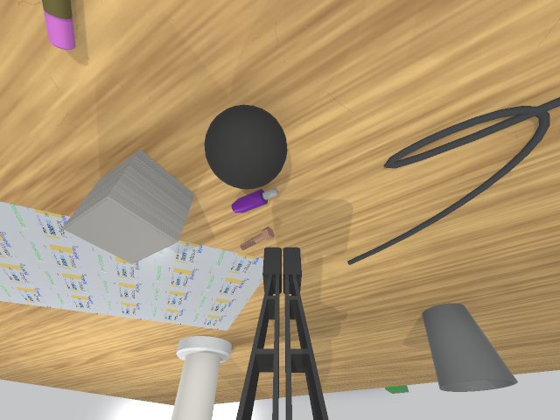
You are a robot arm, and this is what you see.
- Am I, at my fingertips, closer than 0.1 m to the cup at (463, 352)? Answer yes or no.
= No
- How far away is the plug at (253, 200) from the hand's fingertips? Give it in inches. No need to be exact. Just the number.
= 2
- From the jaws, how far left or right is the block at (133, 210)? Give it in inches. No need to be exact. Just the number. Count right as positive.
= -3
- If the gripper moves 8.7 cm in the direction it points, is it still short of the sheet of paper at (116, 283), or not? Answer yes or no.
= No
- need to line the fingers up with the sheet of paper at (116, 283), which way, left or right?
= left
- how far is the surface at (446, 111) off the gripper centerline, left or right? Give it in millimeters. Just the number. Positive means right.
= 92
